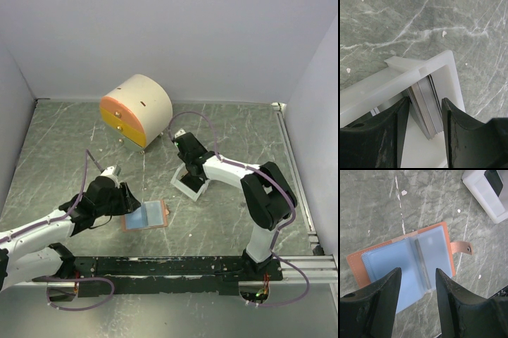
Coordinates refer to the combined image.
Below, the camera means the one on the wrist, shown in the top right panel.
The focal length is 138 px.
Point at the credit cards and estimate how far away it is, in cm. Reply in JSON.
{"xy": [427, 105], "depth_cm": 16.1}
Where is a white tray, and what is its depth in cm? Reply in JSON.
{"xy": [421, 64], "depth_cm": 11.2}
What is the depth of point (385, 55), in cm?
16.8
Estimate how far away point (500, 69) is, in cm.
33.5
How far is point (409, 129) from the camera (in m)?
0.202
